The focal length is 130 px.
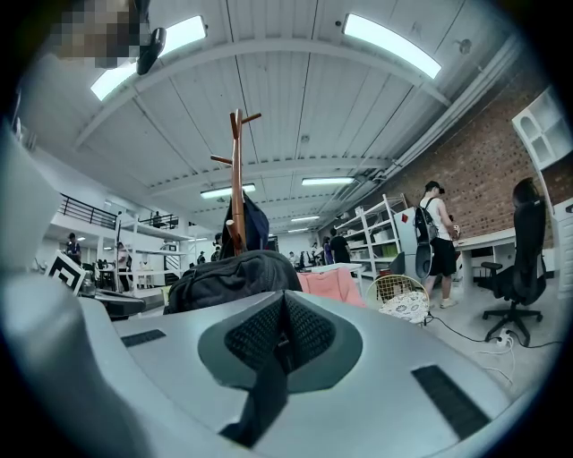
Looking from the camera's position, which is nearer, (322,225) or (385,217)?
(385,217)

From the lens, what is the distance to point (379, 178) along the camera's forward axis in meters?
2.937

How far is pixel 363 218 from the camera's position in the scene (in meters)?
3.405

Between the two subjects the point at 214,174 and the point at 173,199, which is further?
the point at 173,199

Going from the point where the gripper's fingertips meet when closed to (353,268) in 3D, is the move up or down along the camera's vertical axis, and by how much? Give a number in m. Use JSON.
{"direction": "down", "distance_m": 0.540}

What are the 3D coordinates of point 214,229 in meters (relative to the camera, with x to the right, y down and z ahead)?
(-2.682, 0.092, 4.713)

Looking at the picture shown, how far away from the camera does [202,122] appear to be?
141.1cm

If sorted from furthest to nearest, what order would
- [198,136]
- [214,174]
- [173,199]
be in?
[173,199] > [214,174] > [198,136]

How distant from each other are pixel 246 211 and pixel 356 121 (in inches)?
95.23

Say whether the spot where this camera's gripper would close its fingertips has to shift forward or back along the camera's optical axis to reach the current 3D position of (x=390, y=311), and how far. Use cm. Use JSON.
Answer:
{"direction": "forward", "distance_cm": 74.9}

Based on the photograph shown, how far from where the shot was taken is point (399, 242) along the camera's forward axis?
7.708 ft

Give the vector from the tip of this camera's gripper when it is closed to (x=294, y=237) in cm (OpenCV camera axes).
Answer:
(36.5, 44.3, 624.3)

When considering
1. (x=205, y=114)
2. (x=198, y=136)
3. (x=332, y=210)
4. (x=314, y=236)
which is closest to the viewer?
(x=205, y=114)

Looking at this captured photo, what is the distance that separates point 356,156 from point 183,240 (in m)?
4.891

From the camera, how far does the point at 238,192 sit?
1.284 feet

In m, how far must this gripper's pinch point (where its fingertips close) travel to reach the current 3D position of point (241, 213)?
0.314

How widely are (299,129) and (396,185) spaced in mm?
2745

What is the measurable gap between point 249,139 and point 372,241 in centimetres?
379.5

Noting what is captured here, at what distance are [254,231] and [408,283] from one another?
1.620 metres

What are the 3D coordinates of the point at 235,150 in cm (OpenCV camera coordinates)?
(-18.3, -27.1, 42.9)

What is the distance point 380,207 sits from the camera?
2.879 meters

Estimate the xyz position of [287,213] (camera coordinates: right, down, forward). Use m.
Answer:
(0.051, -0.521, 5.139)

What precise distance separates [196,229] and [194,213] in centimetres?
67.1

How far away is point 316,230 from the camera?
19.518ft

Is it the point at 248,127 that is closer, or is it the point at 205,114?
the point at 205,114

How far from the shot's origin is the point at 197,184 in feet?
7.979

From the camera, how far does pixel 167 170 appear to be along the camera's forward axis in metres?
2.060
